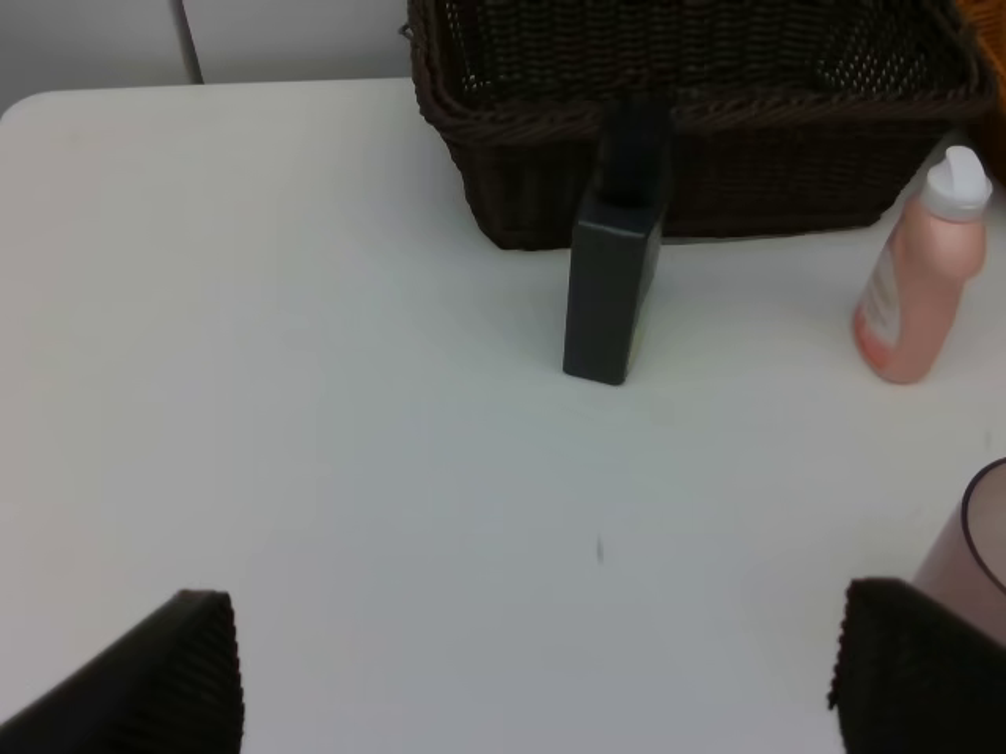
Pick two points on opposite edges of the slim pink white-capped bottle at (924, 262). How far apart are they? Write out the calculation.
True size ≈ 4.1 cm
Endpoints: (886, 243), (964, 282)
Apparent size = √((964 - 886)² + (282 - 243)²) = 87 px
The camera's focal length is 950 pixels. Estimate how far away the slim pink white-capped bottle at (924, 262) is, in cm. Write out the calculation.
Depth = focal length · true size / apparent size = 950 · 4.1 / 87 = 44.8 cm
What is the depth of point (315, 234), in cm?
55.6
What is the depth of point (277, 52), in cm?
66.4
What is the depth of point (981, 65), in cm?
49.5
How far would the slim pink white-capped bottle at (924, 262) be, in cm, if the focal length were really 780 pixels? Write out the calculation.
Depth = focal length · true size / apparent size = 780 · 4.1 / 87 = 36.8 cm
